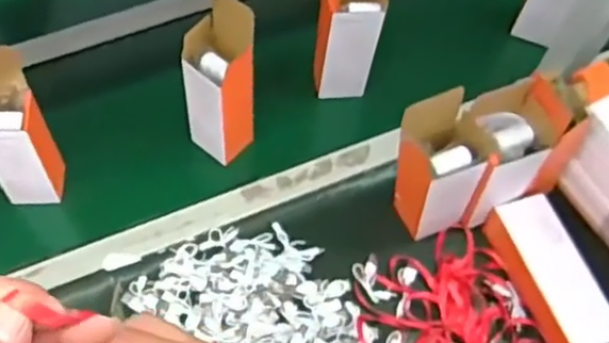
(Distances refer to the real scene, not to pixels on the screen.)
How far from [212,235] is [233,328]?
0.125 metres

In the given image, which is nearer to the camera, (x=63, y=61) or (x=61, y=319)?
(x=61, y=319)

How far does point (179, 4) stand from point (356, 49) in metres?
0.290

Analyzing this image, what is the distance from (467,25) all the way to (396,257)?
56.4cm

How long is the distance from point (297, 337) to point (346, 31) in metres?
0.368

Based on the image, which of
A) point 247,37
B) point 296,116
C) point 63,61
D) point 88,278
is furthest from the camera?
point 296,116

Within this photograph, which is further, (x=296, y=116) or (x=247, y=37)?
(x=296, y=116)

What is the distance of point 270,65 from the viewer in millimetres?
1241

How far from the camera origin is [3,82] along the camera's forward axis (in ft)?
2.373

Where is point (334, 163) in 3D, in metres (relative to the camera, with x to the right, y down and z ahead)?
(0.037, -0.012, 0.914)

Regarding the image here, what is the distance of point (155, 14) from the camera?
3.222 ft

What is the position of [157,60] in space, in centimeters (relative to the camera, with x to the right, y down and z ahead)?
(-22.4, -16.8, 100.3)

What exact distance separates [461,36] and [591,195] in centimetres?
49.6

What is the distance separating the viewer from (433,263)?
85.3cm

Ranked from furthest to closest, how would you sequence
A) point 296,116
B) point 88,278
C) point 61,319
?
1. point 296,116
2. point 88,278
3. point 61,319

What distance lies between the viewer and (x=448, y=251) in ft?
2.849

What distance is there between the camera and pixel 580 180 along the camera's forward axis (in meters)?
0.842

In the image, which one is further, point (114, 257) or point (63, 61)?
point (63, 61)

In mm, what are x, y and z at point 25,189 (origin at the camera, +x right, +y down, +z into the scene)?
(-348, 22, 813)

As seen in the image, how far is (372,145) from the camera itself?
92.9 centimetres

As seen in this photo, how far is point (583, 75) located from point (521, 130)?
0.352 feet

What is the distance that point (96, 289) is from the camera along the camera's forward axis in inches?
31.64

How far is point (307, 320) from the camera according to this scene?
803mm
